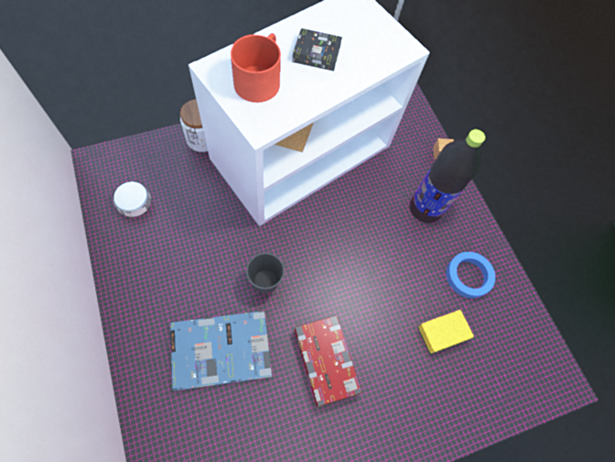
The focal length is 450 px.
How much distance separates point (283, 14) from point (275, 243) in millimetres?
2033

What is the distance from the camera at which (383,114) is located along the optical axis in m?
1.057

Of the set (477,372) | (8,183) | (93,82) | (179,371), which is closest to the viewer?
(8,183)

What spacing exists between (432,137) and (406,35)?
0.376 metres

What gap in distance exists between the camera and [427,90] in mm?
2487

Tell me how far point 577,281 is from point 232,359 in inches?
70.95

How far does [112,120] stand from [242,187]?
1559mm

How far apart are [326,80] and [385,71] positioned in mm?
124

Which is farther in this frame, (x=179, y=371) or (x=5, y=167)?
(x=179, y=371)

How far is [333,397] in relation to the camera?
92.7cm

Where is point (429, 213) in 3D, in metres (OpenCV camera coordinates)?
(0.298, -0.043, 1.100)

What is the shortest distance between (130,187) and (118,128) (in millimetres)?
1331

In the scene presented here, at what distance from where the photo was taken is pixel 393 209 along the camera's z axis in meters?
1.157

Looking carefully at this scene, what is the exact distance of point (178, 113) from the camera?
230.4cm

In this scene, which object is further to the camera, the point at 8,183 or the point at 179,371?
the point at 179,371

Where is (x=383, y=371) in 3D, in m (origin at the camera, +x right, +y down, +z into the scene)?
(0.167, 0.311, 0.992)

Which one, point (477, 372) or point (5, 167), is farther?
point (477, 372)

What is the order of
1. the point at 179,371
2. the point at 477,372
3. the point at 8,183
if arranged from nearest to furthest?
the point at 8,183 < the point at 179,371 < the point at 477,372

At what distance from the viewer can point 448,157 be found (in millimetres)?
933

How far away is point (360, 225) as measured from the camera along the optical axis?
3.711 feet

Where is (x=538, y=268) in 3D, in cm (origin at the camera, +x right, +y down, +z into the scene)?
(107.0, 17.2, 210.4)

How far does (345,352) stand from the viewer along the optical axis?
0.966 meters

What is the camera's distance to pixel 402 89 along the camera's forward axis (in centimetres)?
103.5
